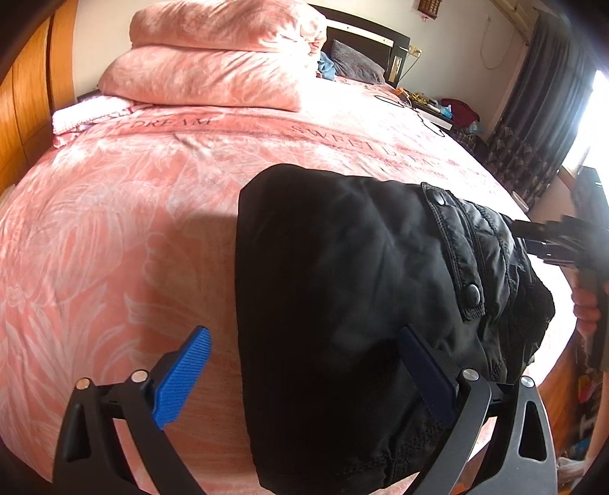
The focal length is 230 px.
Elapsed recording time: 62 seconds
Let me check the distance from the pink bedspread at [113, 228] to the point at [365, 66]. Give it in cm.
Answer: 171.9 centimetres.
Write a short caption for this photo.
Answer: Grippers handling black clothing in a bedroom
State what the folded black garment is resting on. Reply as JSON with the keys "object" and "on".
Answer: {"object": "folded black garment", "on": "bed"}
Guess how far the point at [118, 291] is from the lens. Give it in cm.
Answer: 16.5 centimetres.
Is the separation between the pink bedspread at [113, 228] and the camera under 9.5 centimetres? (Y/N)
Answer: N.
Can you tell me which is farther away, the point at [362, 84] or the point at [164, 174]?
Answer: The point at [362, 84].
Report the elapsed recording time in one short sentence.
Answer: The elapsed recording time is 62 seconds.
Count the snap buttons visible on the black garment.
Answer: Two
